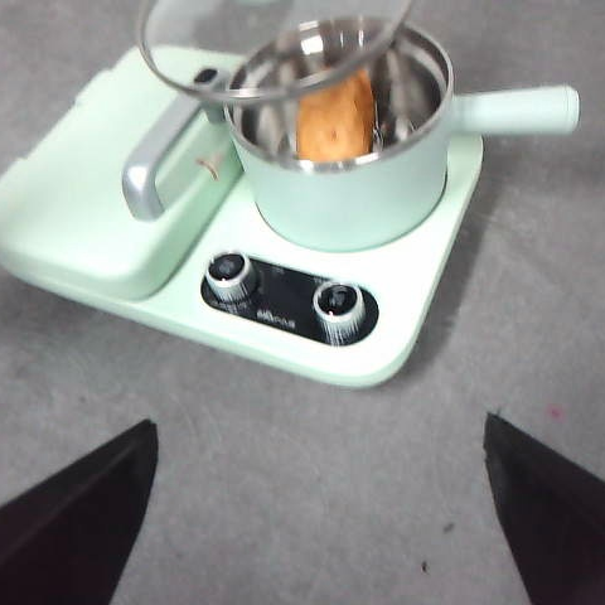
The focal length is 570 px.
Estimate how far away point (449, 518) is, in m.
0.359
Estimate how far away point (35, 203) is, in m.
0.452
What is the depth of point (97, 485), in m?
0.095
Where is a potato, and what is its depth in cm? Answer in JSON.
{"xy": [334, 119], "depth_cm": 37.9}
